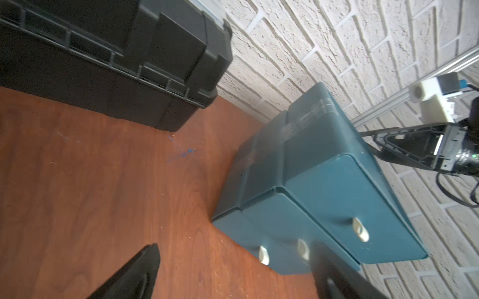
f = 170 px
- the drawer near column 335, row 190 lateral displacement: 10.7 centimetres to the right
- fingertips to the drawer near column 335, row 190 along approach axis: 8.3 centimetres
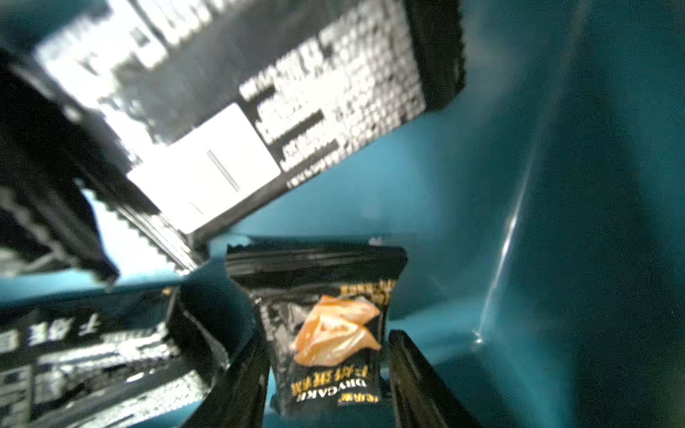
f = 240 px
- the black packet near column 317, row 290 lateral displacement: 0.6 centimetres to the left
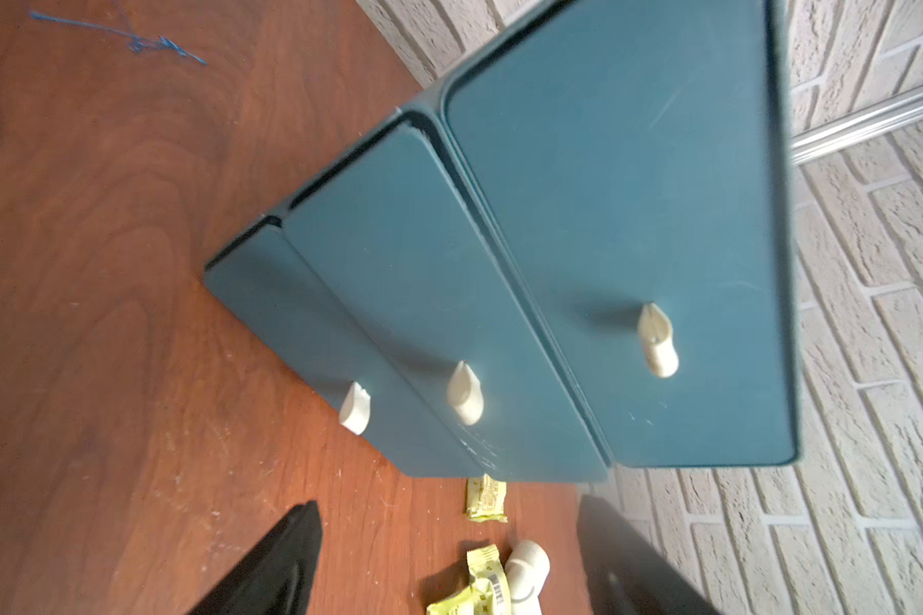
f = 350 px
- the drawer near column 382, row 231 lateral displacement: 2.5 centimetres to the left
